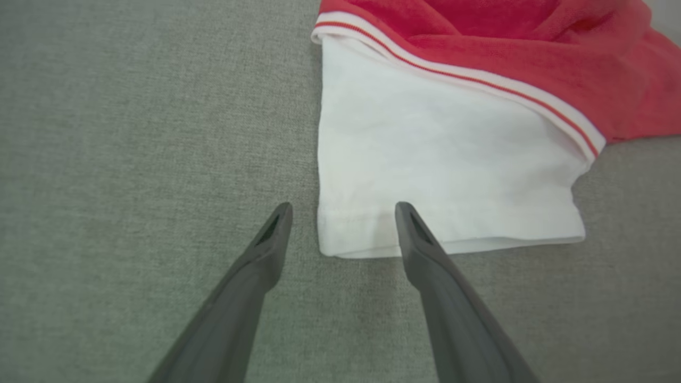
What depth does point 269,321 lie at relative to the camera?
0.10 metres

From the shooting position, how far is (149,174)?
0.326 feet

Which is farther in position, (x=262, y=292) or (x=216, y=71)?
(x=216, y=71)

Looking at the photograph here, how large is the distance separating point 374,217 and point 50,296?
119 mm

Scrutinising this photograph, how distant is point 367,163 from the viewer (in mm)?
115

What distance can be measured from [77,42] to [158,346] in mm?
143

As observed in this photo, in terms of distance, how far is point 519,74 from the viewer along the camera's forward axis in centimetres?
12.8

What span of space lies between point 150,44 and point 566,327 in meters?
0.24

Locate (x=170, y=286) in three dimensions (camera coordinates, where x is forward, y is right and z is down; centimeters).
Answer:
(9.1, -6.0, 3.7)

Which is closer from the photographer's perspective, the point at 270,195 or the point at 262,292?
the point at 262,292

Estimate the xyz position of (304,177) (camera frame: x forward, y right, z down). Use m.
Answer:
(0.110, -0.015, -0.003)

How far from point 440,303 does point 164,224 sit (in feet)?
0.32

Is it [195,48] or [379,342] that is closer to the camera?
[379,342]

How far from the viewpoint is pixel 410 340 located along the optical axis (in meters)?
0.10

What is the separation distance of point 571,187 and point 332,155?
0.12 meters

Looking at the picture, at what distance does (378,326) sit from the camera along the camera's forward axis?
102 mm

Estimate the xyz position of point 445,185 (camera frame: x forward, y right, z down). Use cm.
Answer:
(11.7, 4.7, 0.0)

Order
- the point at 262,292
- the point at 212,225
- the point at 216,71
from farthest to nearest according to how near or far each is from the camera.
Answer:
the point at 216,71 > the point at 212,225 > the point at 262,292

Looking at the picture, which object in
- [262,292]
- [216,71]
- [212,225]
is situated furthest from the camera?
[216,71]

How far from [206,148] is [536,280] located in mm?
158

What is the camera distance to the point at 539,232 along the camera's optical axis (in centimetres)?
11.7

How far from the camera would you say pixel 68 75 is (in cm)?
11.0

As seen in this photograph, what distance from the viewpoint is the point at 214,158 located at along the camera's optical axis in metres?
0.11
